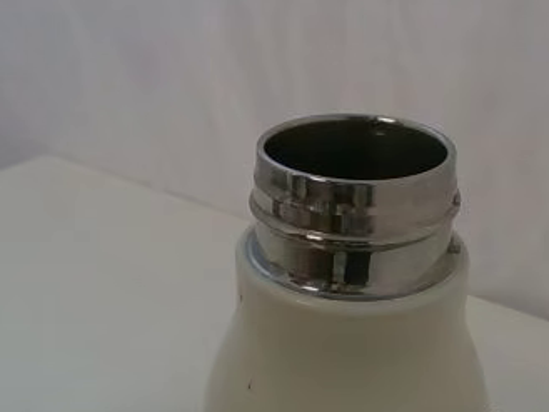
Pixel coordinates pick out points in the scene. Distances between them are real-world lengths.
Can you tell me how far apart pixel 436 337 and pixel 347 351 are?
18mm

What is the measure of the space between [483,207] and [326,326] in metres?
0.35

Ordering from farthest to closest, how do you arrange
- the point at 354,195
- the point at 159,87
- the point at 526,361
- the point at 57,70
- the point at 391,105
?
the point at 57,70
the point at 159,87
the point at 391,105
the point at 526,361
the point at 354,195

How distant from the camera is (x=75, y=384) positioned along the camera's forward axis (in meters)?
0.41

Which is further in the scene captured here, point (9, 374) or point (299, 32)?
point (299, 32)

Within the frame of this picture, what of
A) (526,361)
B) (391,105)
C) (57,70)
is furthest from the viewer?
(57,70)

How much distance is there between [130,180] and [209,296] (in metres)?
0.22

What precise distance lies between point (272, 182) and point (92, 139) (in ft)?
1.93

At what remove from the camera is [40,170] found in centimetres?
72.7

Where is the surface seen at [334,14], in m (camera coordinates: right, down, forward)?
(0.042, -0.131, 0.452)

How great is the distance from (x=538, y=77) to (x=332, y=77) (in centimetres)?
14.6

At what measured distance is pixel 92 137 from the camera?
0.68 m

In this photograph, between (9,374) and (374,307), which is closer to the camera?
(374,307)

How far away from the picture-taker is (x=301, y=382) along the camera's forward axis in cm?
12.6

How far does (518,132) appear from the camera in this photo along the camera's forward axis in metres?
0.40

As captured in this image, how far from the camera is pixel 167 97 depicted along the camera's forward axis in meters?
0.59

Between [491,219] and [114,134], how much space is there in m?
0.38

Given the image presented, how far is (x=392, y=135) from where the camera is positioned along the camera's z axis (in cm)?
14.3

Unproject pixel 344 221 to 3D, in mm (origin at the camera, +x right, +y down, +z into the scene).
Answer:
(12, 3, 115)

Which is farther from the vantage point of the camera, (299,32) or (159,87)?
(159,87)

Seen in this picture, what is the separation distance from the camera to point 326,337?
12.1 cm

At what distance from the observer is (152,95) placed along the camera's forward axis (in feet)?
1.96

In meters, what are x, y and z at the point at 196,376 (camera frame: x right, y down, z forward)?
(-0.048, 0.106, 0.408)
